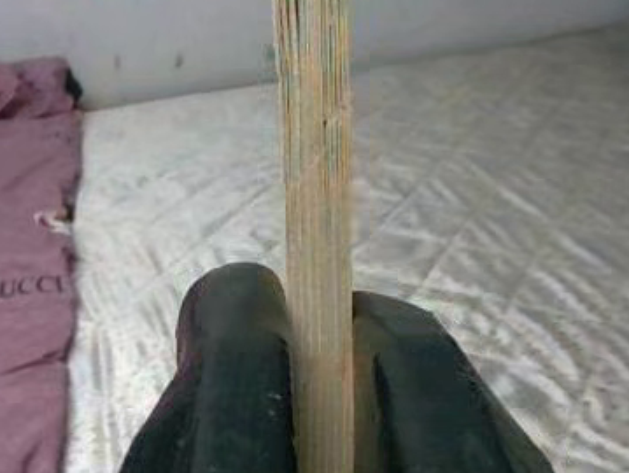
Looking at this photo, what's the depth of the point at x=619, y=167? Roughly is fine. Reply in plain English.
The camera sees the point at x=619, y=167 at a depth of 102 centimeters.
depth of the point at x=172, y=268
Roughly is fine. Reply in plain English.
In camera coordinates, the point at x=172, y=268 has a depth of 84 centimeters.
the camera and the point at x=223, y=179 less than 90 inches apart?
yes
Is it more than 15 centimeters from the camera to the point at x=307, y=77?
no
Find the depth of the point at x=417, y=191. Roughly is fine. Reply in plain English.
The distance from the camera to the point at x=417, y=191 is 98 centimeters.
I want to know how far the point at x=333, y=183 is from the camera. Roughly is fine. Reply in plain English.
The point at x=333, y=183 is at a depth of 8 centimeters.
